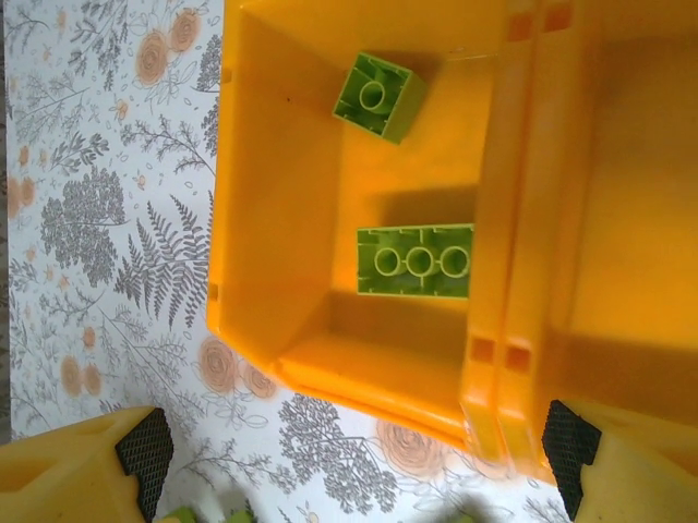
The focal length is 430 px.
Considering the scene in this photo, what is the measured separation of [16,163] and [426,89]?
47.8 centimetres

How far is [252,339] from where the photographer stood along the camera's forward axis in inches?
7.57

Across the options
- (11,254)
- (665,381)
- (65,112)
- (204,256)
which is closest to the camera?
(665,381)

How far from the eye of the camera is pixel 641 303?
0.530 ft

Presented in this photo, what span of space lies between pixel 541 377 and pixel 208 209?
0.798 ft

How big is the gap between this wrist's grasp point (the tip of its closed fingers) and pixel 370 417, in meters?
0.147

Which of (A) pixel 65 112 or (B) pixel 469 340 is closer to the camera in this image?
(B) pixel 469 340

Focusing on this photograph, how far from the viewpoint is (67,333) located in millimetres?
412

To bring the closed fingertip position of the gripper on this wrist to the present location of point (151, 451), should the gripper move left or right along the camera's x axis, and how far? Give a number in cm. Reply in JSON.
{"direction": "left", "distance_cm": 4.2}

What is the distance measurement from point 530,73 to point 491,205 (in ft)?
0.117

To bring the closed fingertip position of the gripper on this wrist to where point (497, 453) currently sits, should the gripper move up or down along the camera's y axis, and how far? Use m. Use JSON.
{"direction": "down", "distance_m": 0.030}

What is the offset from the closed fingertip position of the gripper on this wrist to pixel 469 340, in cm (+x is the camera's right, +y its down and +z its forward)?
(3.2, -1.3, 2.9)

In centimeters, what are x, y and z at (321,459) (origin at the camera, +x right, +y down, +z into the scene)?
(-1.8, 11.7, 25.0)

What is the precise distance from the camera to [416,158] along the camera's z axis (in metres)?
0.209

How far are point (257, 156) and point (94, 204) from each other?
274mm

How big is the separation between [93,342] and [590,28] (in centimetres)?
42.8

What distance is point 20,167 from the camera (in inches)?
18.02

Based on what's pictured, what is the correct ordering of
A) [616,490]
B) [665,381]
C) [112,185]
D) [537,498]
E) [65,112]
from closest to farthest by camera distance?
[616,490] → [665,381] → [537,498] → [112,185] → [65,112]

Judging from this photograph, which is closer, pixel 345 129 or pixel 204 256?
pixel 345 129

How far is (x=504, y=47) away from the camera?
0.376 ft

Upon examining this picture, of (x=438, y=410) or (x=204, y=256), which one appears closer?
(x=438, y=410)

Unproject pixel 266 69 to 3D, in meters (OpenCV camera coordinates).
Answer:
(-0.036, -0.080, 0.176)

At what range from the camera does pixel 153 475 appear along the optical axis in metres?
0.087

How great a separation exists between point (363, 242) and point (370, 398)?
2.77 inches

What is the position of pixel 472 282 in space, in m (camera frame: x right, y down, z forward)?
(0.034, 0.006, 0.121)

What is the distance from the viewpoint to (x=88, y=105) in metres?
0.377

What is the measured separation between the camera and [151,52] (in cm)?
32.6
